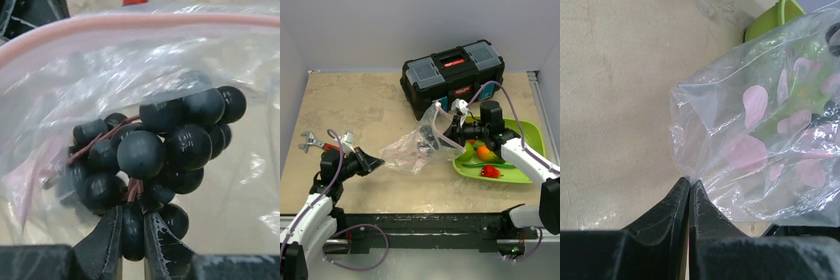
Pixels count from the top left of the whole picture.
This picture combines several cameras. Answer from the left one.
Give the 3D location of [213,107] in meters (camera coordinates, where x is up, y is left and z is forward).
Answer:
(0.015, -0.033, 0.152)

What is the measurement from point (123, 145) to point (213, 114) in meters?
0.044

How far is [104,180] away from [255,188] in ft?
0.677

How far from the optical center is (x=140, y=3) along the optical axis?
47.8cm

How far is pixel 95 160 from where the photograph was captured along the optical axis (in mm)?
159

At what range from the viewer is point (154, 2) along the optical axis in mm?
486

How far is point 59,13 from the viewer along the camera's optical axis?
31.5 centimetres

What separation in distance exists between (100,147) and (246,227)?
0.199 m

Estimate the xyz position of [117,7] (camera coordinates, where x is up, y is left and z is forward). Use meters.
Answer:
(0.203, 0.034, 0.508)

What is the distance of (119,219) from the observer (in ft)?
0.418

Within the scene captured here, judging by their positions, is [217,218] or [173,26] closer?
[173,26]

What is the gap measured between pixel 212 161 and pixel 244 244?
8.6cm

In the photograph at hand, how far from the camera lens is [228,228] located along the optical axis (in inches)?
12.05

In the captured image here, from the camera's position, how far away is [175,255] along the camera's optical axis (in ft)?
0.308

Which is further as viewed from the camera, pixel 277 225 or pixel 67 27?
pixel 277 225

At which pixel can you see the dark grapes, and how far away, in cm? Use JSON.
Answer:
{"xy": [154, 145], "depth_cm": 14.2}

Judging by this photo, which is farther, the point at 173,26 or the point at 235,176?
the point at 235,176

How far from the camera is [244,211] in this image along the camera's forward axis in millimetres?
310
